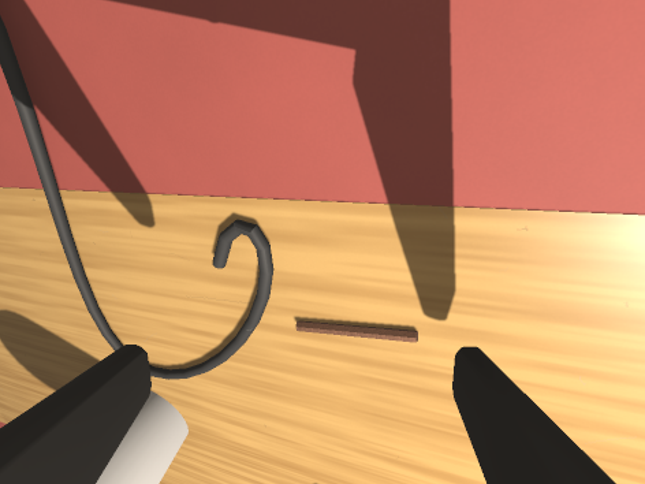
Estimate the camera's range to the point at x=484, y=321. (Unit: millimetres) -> About 119 mm.
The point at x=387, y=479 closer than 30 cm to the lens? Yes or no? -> Yes.
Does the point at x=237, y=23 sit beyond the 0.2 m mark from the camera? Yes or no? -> No.
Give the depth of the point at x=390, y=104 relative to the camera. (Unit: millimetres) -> About 98 mm.
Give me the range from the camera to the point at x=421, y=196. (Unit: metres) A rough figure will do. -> About 0.11 m.
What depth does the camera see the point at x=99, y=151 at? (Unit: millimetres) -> About 146 mm.
